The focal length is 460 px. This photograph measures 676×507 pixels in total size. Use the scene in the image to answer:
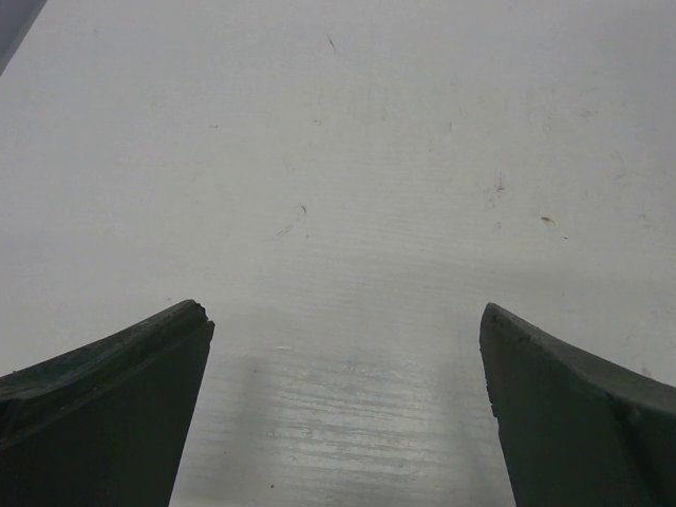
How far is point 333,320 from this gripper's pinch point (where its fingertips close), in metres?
0.045

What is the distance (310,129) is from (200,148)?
2.27 inches

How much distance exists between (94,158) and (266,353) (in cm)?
14.0

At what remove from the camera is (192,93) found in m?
0.257

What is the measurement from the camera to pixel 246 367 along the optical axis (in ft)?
0.610

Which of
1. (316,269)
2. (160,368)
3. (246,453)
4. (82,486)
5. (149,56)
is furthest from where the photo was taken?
(149,56)

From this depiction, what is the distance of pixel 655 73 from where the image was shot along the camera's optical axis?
0.251m

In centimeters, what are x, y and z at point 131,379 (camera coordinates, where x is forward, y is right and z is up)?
(9.7, -4.3, -2.7)

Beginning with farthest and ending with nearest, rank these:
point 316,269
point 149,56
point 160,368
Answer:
point 149,56 → point 316,269 → point 160,368

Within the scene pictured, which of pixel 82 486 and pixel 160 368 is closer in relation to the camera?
pixel 82 486

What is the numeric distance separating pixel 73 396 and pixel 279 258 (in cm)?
13.4

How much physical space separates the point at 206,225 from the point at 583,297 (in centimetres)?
17.3

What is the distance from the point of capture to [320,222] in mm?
216

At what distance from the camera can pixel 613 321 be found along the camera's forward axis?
0.187 m

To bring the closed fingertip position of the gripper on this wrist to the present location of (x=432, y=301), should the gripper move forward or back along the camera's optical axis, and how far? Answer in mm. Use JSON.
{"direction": "forward", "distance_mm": 46}

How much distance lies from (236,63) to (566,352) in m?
0.240

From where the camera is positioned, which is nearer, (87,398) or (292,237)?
(87,398)

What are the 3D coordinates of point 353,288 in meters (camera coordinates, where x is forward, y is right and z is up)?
(0.200, 0.007, -0.016)

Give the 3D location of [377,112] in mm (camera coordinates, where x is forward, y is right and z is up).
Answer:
(246, 21, 76)

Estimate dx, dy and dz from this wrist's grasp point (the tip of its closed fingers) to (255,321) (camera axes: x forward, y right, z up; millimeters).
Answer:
(45, -36, -10)

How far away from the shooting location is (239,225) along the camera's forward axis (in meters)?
0.217

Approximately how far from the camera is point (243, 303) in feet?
0.652

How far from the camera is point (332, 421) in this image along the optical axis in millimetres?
175

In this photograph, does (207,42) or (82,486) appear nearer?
(82,486)

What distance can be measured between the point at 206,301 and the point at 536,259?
5.80 inches

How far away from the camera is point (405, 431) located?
172mm

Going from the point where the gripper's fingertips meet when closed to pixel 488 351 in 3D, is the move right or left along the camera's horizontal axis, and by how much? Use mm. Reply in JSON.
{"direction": "right", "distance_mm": 46}
